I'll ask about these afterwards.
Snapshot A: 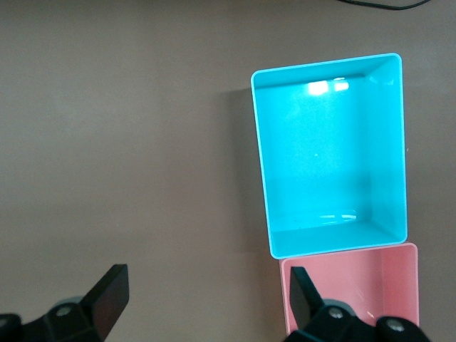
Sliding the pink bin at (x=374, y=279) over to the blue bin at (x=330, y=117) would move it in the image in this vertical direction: up.
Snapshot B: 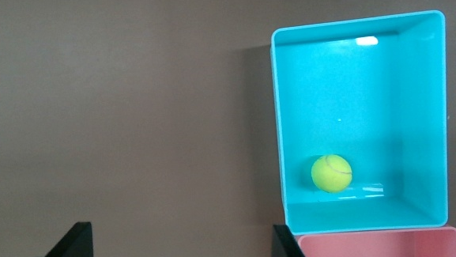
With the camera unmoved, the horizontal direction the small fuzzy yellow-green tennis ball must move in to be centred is left.
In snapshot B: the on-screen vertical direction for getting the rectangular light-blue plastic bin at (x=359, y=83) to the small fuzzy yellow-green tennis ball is down
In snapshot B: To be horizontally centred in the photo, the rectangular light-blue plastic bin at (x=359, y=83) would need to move left.
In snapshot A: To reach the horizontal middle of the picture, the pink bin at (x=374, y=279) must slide left.
